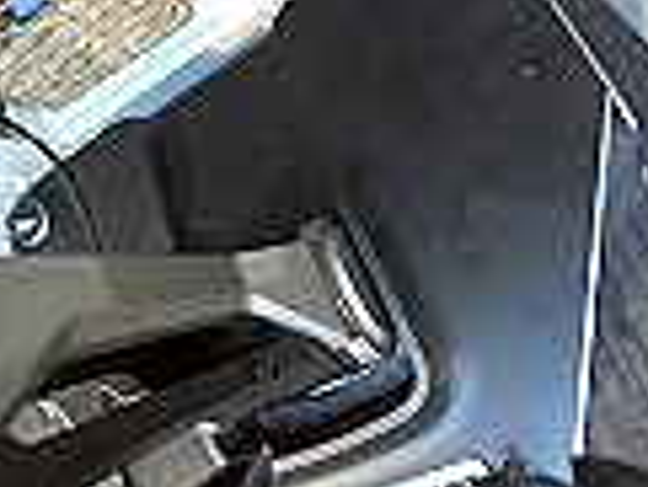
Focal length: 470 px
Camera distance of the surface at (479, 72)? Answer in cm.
about 39.6 cm

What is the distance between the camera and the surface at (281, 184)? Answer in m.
about 0.489 m

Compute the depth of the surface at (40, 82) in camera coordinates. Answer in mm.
about 724 mm

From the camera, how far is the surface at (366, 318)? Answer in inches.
about 13.0 in

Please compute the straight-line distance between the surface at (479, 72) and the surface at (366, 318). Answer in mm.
about 235 mm

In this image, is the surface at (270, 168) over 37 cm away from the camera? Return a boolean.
true

